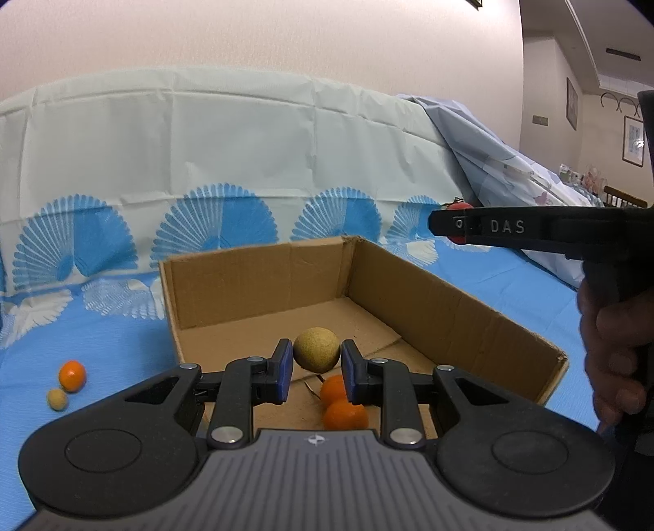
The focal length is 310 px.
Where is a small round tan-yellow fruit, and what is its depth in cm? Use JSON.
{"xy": [316, 347], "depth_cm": 14.0}
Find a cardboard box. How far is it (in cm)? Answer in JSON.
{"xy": [232, 303], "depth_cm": 39.8}
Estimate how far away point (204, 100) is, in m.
0.510
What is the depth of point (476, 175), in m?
0.940
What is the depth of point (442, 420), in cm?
7.8
